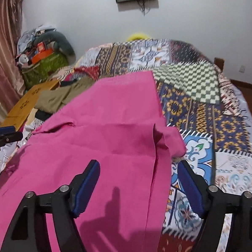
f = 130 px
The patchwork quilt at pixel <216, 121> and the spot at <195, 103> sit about 2.8 inches from each other.
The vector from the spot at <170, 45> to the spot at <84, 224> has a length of 26.3 inches.
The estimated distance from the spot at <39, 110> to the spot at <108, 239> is 20.0 inches.
